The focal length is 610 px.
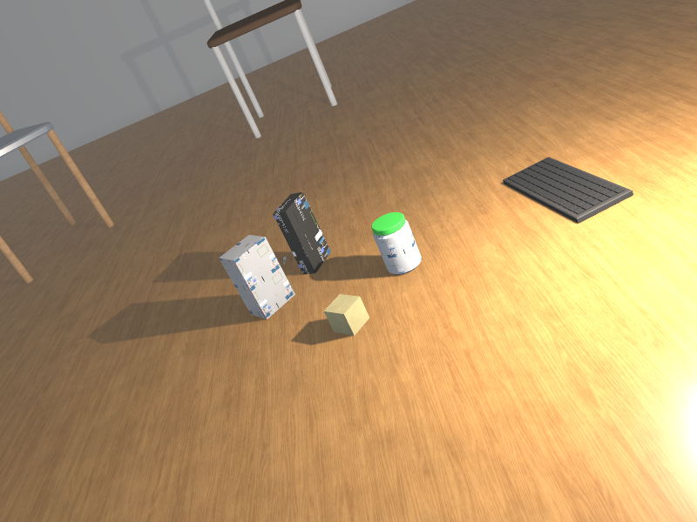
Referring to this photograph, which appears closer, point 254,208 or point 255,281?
point 255,281

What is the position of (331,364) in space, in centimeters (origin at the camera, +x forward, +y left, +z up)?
(114.8, 3.2, -19.4)

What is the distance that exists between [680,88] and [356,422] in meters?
1.237

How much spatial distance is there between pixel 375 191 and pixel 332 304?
62.2 cm

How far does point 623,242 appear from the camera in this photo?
1120 millimetres

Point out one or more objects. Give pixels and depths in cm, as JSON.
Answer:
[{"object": "keyboard", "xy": [567, 189], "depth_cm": 132.2}, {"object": "box", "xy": [302, 232], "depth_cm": 144.7}, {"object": "jar", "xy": [395, 243], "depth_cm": 127.6}, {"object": "block", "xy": [347, 314], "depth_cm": 117.9}]

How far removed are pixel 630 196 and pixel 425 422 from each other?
661mm

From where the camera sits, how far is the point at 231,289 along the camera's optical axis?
1.583m

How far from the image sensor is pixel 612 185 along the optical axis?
126.4cm

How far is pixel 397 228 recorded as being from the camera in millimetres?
1268

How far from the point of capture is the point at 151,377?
1363 mm

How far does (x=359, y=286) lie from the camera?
1.347 metres

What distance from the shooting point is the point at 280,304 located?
1400mm

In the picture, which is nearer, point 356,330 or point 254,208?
point 356,330

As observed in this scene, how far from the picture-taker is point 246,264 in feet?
4.356

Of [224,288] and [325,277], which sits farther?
[224,288]

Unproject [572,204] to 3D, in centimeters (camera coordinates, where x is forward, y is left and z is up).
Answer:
(126.9, -46.6, 11.9)

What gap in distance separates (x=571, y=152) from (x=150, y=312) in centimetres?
116.7
